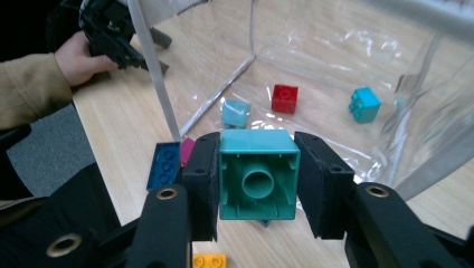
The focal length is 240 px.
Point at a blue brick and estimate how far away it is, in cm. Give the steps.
Pixel: (365, 105)
Endpoints: (353, 92), (374, 118)
Apparent size = sqrt((374 - 353)**2 + (118 - 92)**2) = 33 px
Real size ~ 4.0 cm
Distance from the camera = focal length * real size / apparent size = 240 * 4.0 / 33 = 29.1 cm
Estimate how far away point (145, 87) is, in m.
0.392
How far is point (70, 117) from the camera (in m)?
1.302
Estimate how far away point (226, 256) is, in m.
0.231
